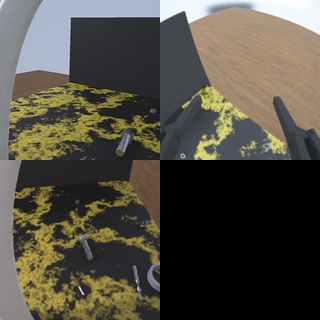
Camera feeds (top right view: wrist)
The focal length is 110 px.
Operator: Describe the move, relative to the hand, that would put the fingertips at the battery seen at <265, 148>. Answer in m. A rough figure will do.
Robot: 0.08 m to the right, then 0.28 m down, then 0.10 m forward
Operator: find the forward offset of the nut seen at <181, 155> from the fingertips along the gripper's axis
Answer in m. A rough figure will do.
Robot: 0.04 m
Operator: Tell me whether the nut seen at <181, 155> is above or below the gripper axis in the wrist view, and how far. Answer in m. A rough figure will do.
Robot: 0.32 m down
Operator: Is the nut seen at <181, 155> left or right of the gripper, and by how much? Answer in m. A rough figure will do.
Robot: 0.24 m to the left
